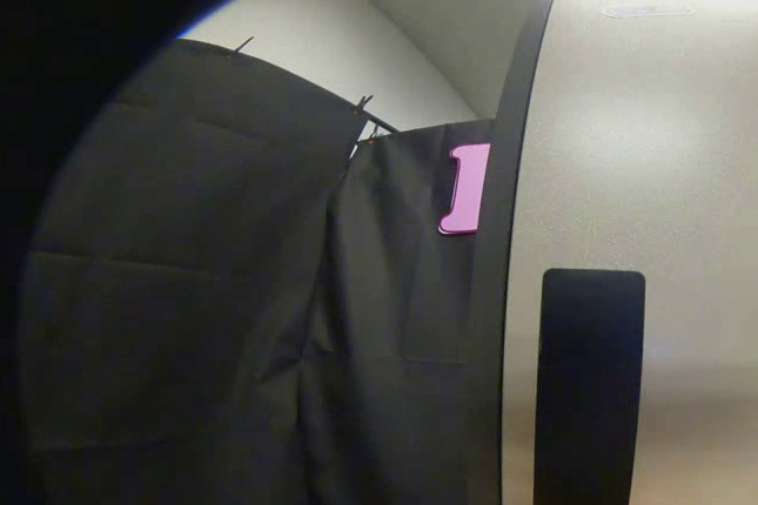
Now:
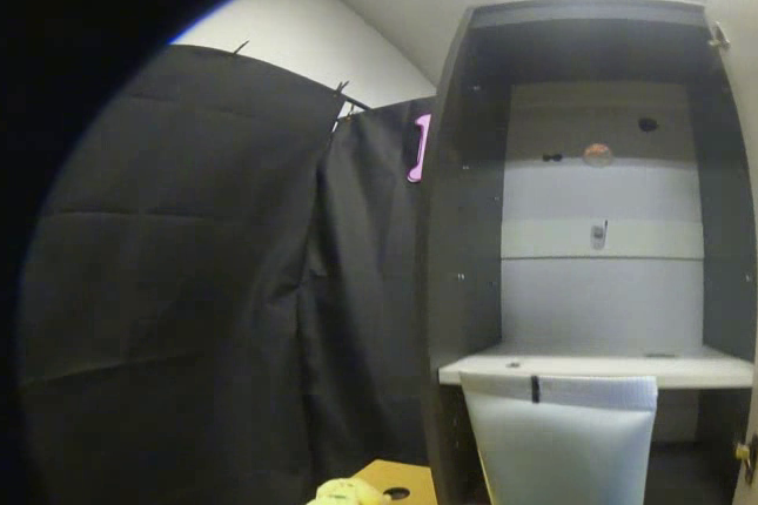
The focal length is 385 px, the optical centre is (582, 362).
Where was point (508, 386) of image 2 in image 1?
moved
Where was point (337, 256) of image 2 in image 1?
[342, 326]
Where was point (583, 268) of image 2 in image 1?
hidden
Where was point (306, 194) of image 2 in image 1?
[312, 252]
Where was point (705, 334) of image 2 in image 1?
hidden
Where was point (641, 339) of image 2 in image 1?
hidden
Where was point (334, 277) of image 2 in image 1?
[339, 349]
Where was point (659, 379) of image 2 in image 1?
out of view
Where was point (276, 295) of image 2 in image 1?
[278, 364]
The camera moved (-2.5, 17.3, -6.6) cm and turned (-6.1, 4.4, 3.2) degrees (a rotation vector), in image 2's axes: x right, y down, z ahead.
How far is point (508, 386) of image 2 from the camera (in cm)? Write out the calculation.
Same point in image 1: it moved, so can't triangulate
Depth by eye ≈ 8.0 cm
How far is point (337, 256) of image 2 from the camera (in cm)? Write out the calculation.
Same point in image 1: (342, 326)
Lens distortion: too large to triangulate
Depth by eye ≈ 85.6 cm
